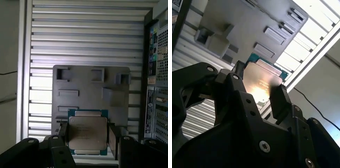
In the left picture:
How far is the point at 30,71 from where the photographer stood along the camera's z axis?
15.68 inches

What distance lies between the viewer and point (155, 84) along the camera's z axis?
34.6 centimetres

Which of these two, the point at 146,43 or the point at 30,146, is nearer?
the point at 30,146

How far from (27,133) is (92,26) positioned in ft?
1.199

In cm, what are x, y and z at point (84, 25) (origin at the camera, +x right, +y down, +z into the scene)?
(0.0, -16.8, 39.8)

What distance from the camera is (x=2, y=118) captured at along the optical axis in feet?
4.017

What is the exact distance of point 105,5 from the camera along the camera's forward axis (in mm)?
397

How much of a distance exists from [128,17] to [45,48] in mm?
254

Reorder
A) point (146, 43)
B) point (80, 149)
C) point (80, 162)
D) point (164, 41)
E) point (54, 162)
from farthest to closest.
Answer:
point (80, 162) → point (146, 43) → point (164, 41) → point (80, 149) → point (54, 162)

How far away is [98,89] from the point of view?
1.294 feet

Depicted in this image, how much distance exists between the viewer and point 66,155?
0.087m

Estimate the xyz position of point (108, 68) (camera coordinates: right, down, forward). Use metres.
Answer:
(0.068, -0.044, 0.395)

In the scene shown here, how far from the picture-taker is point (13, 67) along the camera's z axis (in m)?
1.227

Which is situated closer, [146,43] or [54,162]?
[54,162]

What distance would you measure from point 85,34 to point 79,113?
0.299 metres

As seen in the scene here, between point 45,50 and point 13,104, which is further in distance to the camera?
point 13,104

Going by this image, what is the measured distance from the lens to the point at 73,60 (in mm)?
399

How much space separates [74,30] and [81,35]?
0.025 m

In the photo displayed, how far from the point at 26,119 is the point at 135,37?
395 millimetres

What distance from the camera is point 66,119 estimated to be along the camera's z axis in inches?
15.16

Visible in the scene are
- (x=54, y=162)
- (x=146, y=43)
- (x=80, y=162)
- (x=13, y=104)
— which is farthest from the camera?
(x=13, y=104)

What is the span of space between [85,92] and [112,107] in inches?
3.46

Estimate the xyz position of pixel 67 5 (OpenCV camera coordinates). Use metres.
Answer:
(-0.049, -0.227, 0.396)
